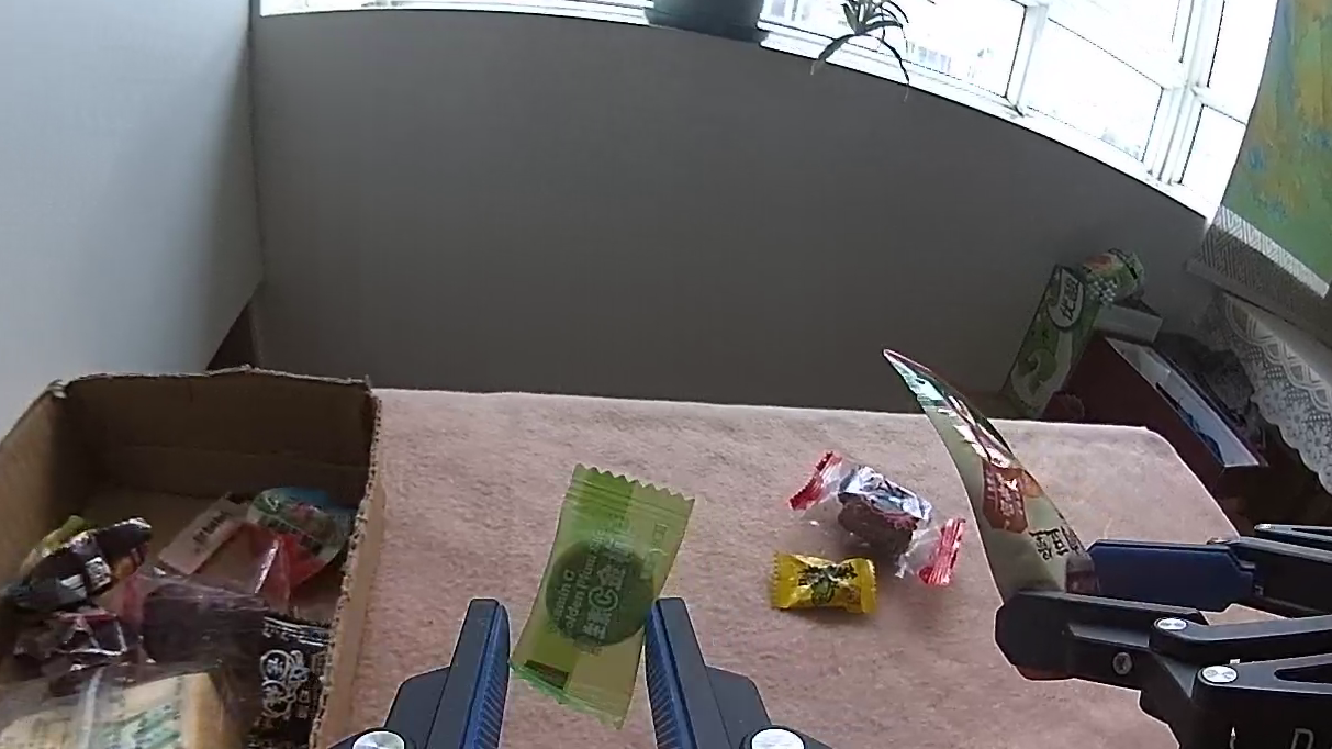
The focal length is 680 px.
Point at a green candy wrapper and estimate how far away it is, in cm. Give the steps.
Position in the image: (617, 535)
Edges: (563, 702), (636, 481)
Size in pixels = √((636 − 563)² + (702 − 481)²) = 233 px
Physical size ≈ 4.5 cm
Distance = focal length × physical size ÷ size in pixels = 680 × 4.5 ÷ 233 = 13.1 cm
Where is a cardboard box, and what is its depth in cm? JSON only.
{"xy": [110, 445], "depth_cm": 26.5}
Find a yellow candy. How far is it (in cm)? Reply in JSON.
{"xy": [799, 579], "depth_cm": 28.4}
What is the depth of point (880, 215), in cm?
77.1
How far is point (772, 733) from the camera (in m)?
0.081
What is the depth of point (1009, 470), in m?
0.137
